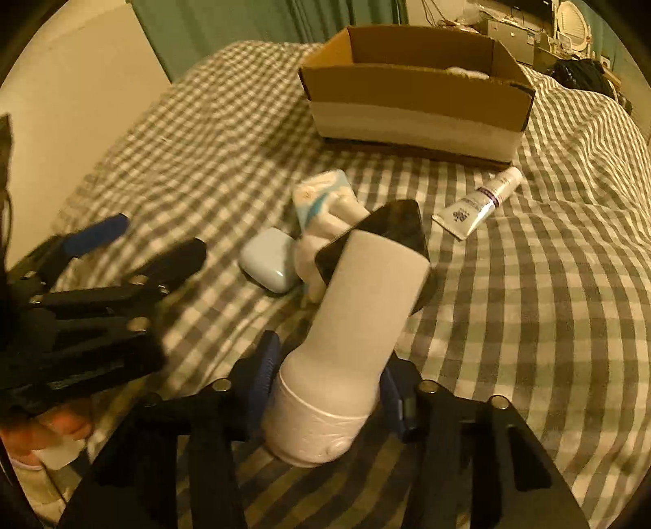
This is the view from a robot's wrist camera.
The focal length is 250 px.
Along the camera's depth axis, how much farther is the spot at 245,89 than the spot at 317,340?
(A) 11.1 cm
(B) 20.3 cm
B

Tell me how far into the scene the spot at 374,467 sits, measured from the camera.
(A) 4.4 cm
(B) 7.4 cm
B

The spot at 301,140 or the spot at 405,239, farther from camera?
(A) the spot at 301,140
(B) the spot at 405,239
A

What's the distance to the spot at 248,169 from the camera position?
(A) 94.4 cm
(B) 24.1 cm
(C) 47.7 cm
B

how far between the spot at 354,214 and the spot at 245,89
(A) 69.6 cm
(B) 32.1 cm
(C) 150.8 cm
B

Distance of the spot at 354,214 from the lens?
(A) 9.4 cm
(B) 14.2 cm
B

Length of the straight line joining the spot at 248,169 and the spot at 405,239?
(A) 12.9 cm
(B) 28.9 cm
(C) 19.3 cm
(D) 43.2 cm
C

